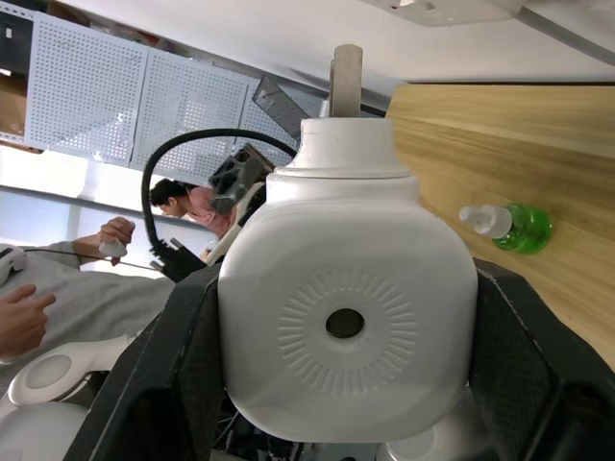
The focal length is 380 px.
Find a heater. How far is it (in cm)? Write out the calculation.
Position in the image: (348, 317)
Edges: (347, 118), (347, 442)
Apparent size = 442 - 118 = 324 px
Real size ~ 7.2 cm
Distance from the camera = focal length * real size / apparent size = 380 * 7.2 / 324 = 8.4 cm
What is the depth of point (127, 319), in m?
0.87
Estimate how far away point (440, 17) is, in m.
0.20
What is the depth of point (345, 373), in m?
0.08
